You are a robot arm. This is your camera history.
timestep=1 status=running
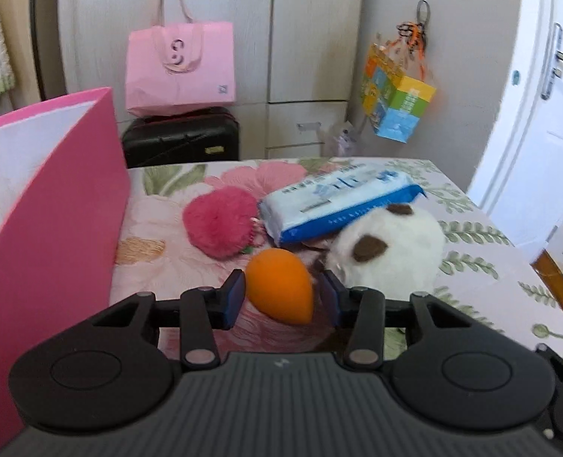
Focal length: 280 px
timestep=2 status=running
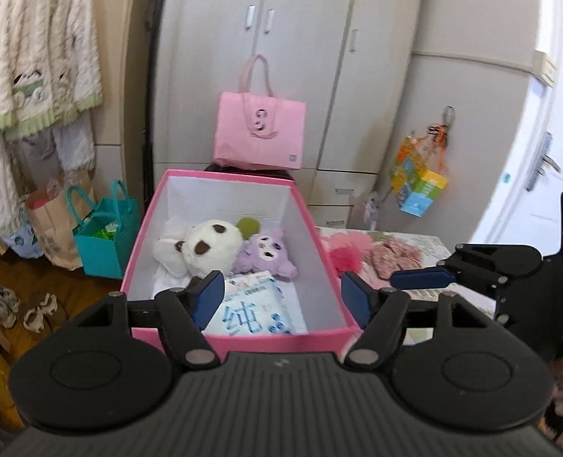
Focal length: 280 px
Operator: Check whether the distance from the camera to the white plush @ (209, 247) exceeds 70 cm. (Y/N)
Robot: N
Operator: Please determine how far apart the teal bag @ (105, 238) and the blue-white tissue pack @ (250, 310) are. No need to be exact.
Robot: Straight line: 83 cm.
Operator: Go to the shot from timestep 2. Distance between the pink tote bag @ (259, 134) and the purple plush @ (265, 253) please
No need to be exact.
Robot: Roughly 65 cm.
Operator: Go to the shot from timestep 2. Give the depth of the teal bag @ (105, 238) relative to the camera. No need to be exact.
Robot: It's roughly 87 cm from the lens.
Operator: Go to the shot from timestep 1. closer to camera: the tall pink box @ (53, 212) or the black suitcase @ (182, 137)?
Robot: The tall pink box is closer to the camera.
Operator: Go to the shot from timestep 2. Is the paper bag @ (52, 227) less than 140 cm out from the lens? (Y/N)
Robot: Y
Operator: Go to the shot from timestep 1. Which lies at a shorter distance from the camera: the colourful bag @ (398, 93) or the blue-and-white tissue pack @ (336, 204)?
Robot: The blue-and-white tissue pack sits closer.
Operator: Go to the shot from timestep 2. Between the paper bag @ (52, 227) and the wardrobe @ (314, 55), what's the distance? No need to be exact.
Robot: Looks like 119 cm.
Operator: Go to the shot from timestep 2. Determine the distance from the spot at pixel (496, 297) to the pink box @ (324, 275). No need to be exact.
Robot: 19 cm
